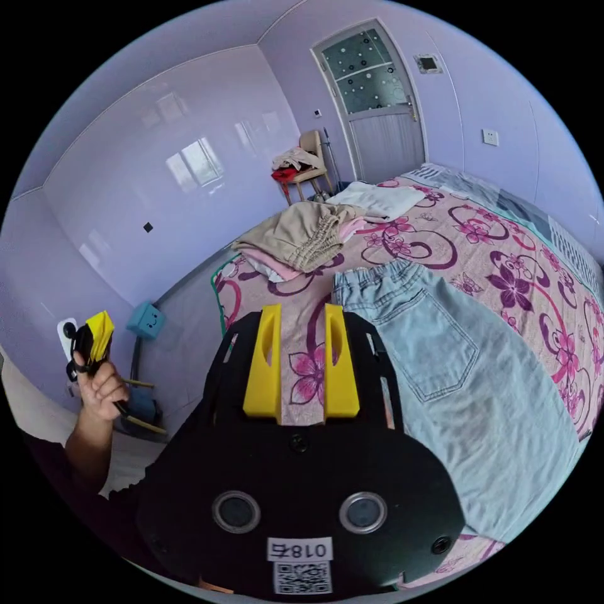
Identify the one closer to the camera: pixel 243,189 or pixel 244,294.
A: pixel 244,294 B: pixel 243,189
A: pixel 244,294
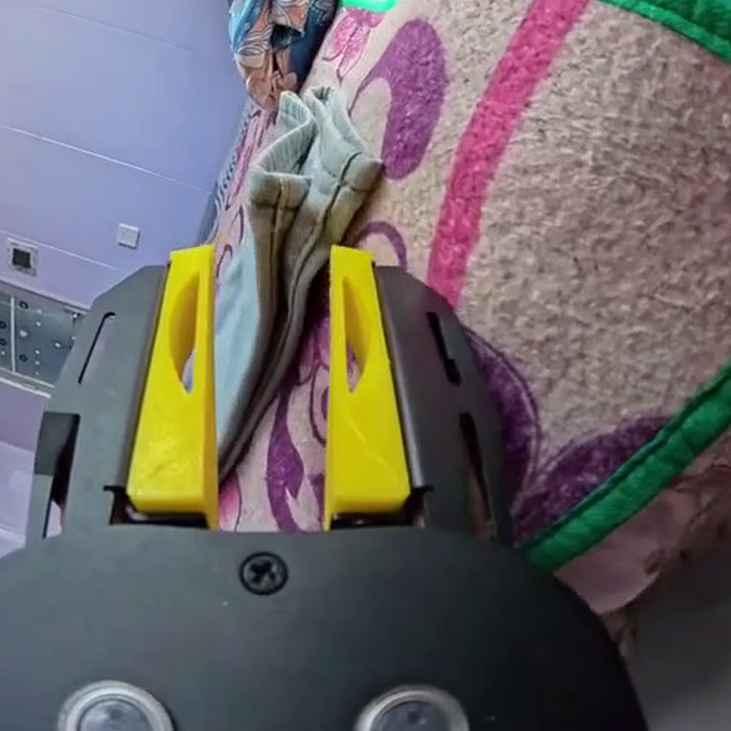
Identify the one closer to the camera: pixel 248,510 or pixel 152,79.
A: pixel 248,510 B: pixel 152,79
A: pixel 248,510
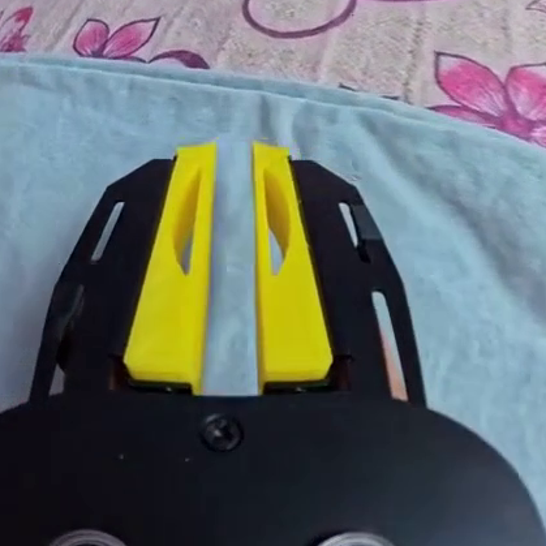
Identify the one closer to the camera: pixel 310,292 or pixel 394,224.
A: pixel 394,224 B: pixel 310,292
B: pixel 310,292
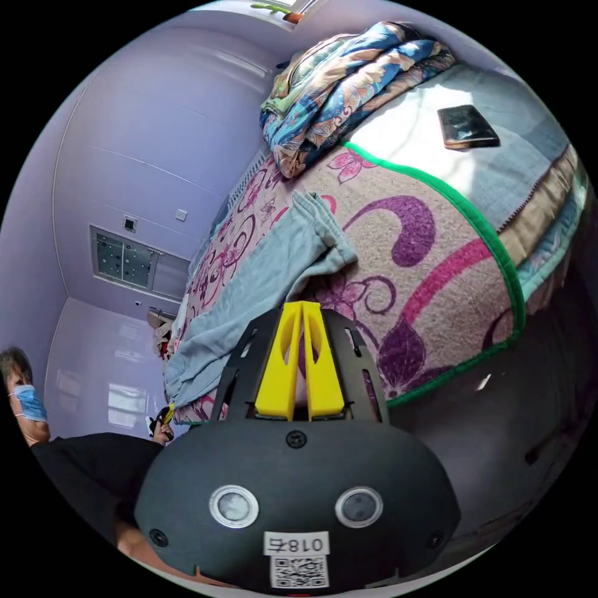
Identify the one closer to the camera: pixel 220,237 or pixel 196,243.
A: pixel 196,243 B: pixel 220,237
B: pixel 220,237
